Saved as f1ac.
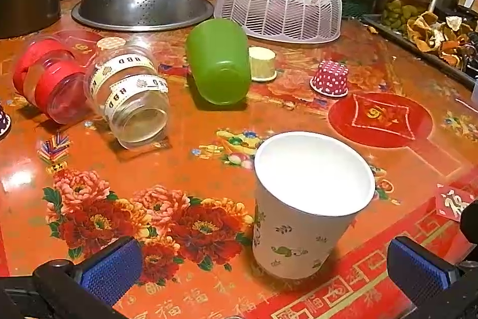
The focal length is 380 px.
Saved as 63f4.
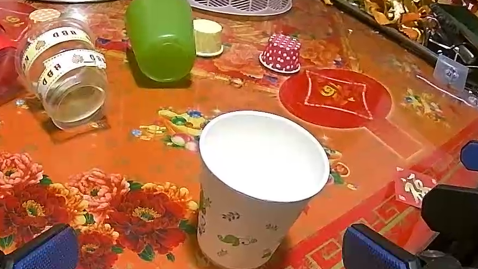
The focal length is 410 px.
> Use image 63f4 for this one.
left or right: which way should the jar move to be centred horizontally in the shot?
right
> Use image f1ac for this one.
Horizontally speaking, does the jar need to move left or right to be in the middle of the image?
right
